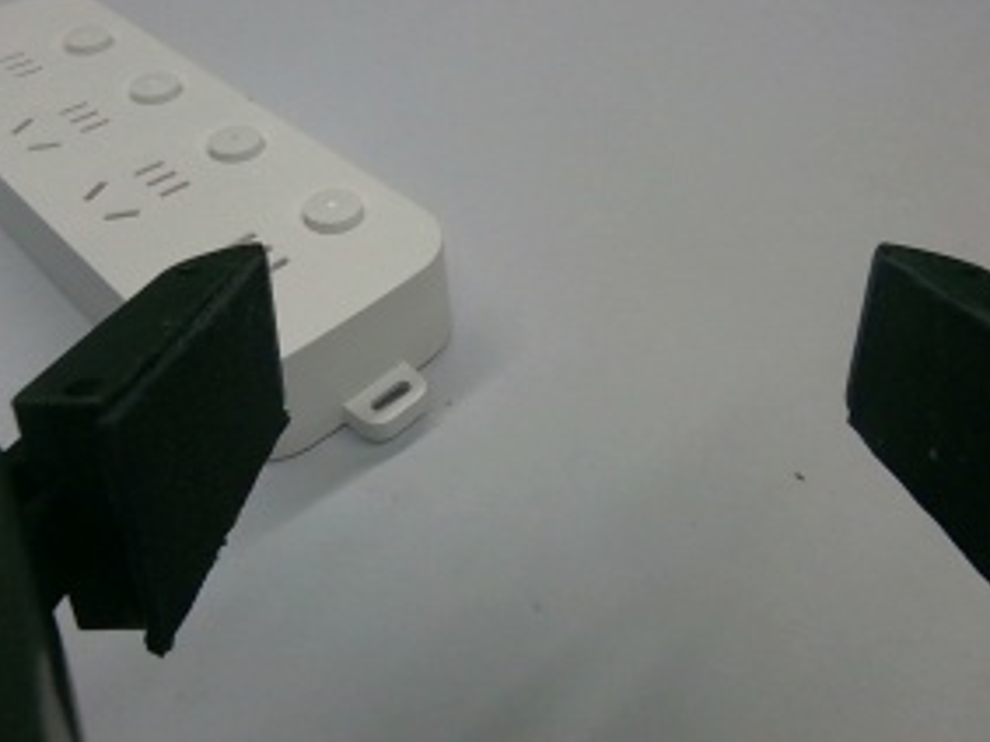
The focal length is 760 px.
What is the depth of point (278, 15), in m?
0.334
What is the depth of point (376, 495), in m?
0.167
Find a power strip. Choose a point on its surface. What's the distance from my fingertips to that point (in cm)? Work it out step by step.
Where the fingertips would meet: at (548, 289), depth ≈ 10.8 cm
Power strip: at (166, 180), depth ≈ 19.2 cm
Forward = object depth - fingertip depth = 19.2 - 10.8 = 8.4 cm
Right of the fingertips ≈ -9.3 cm
Down from the fingertips ≈ -3.2 cm
Distance = √(forward² + right² + down²) = √(8.4² + (-9.3)² + (-3.2)²) = 12.9 cm
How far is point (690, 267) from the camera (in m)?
0.224
